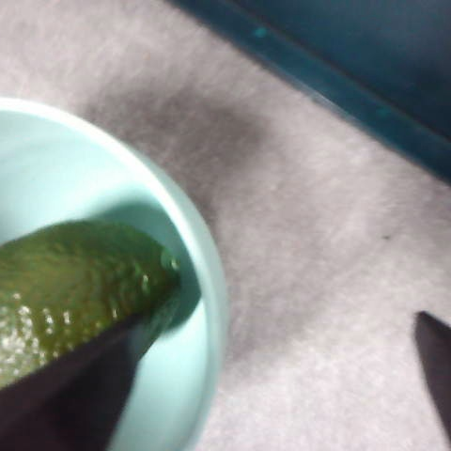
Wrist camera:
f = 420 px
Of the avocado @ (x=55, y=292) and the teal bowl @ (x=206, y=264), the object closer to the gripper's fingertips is the teal bowl.
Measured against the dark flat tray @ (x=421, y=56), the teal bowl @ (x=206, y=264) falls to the left in the image.
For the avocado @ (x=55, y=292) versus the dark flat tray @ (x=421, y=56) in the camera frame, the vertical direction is down.
